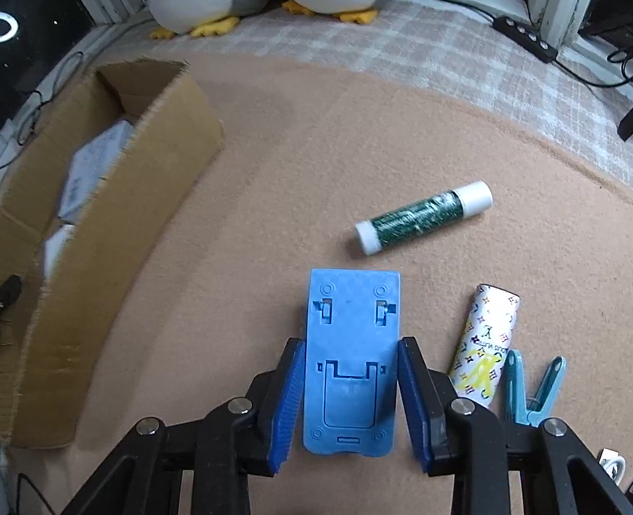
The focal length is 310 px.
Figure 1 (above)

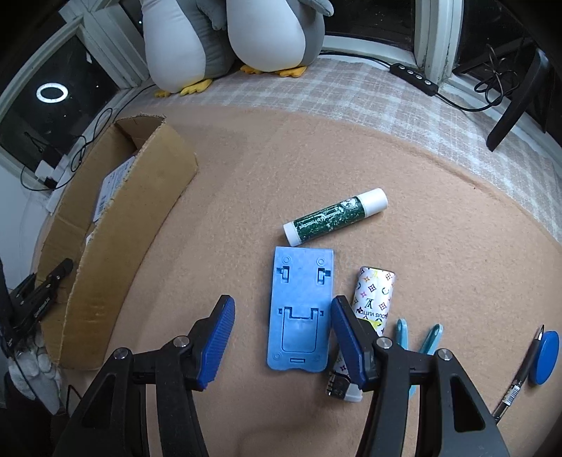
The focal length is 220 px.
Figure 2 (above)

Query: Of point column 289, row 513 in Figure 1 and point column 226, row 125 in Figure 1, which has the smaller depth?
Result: Point column 289, row 513 in Figure 1.
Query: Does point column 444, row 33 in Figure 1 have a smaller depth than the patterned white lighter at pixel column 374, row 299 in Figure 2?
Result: No.
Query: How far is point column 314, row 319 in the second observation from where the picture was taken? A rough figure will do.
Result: 0.12 metres.
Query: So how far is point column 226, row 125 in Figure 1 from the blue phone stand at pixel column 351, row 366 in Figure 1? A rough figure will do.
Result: 0.18 metres.
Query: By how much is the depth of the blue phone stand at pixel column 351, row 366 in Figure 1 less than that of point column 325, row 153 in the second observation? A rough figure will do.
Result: 0.05 metres.
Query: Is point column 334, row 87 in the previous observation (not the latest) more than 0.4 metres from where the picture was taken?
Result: No.
